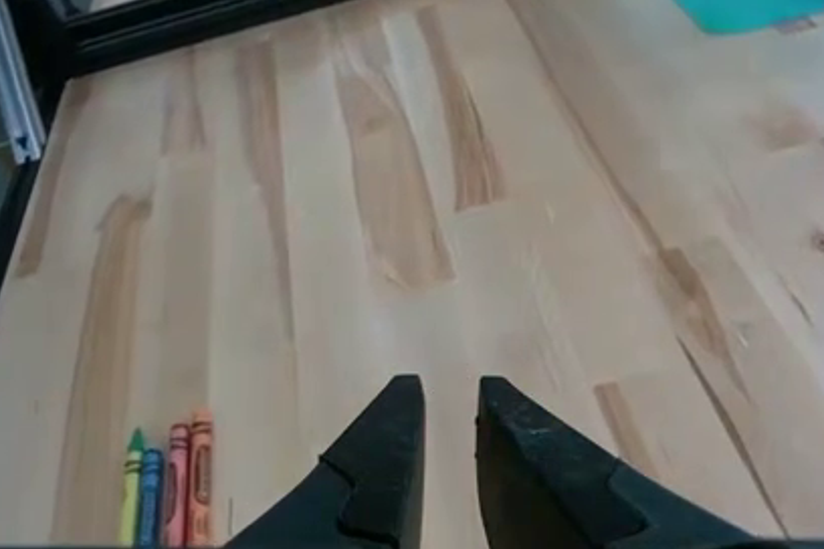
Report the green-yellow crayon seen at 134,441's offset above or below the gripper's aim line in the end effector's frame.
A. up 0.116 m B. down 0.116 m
B. down 0.116 m

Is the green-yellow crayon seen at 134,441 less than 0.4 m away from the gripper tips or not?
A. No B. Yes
B. Yes

